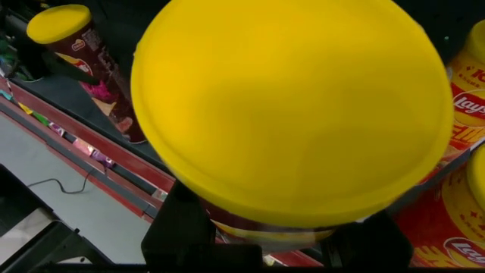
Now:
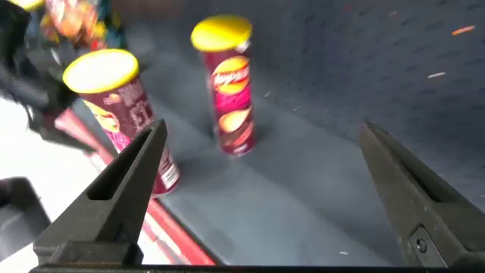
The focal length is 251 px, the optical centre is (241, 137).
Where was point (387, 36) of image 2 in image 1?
out of view
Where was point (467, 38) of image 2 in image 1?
out of view
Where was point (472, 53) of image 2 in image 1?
out of view
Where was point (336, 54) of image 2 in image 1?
out of view
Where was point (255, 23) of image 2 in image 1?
out of view
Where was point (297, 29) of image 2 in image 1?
out of view
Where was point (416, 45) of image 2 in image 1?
out of view
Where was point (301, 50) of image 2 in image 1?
out of view
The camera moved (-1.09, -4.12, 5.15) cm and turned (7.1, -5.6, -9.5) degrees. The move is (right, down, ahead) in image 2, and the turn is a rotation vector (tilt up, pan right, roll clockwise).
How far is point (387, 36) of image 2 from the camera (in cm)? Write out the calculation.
Same point in image 1: out of view, so can't triangulate
Depth by eye ≈ 30.5 cm
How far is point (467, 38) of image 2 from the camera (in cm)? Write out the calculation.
Same point in image 1: out of view, so can't triangulate
Depth by eye ≈ 25.7 cm
